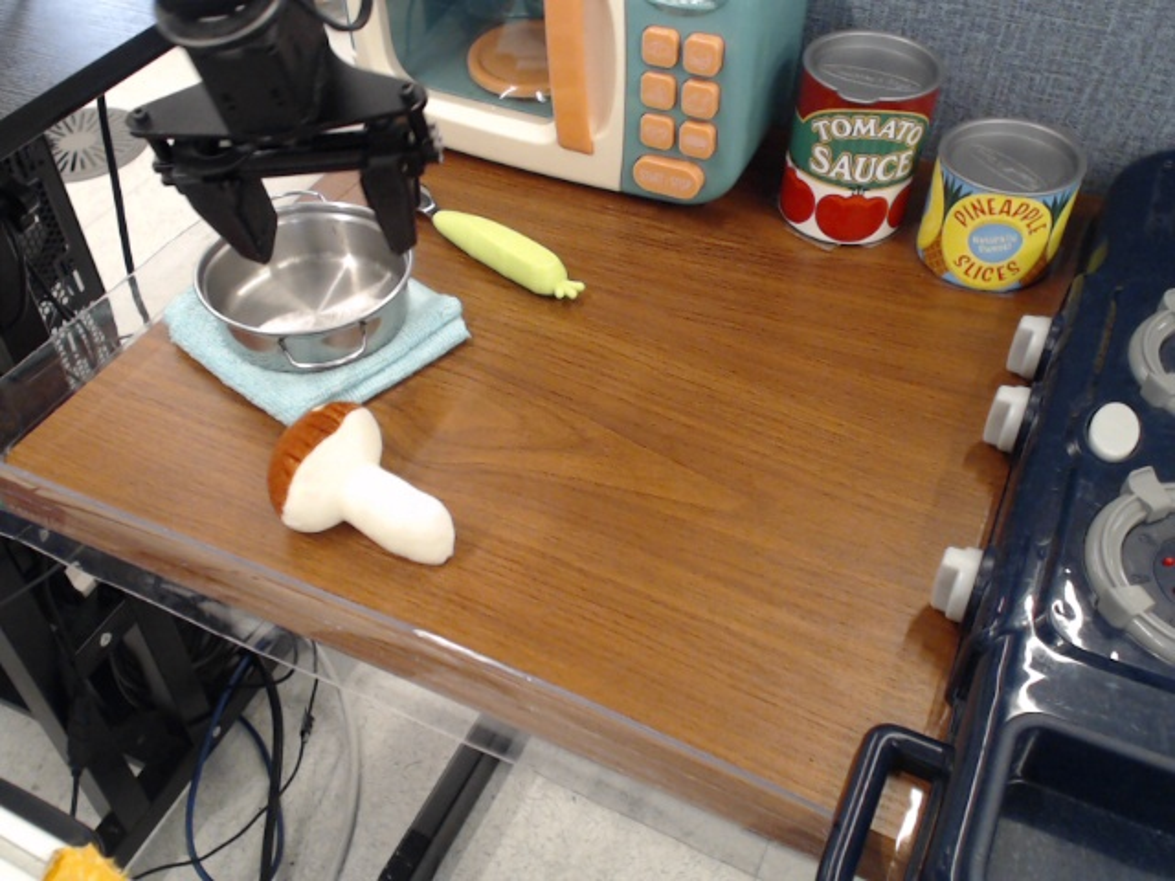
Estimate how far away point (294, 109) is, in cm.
35.5
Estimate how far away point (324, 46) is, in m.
0.38
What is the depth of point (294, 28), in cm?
35.1
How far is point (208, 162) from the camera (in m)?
0.39
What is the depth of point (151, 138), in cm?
37.8
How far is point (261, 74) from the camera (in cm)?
34.2
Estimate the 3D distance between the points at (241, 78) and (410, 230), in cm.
8.3
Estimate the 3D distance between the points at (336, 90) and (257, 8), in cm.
5.0
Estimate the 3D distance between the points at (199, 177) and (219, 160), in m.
0.01
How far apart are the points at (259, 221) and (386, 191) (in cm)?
6.4
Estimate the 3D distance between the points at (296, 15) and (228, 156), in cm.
5.8
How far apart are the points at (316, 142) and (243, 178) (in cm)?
3.1
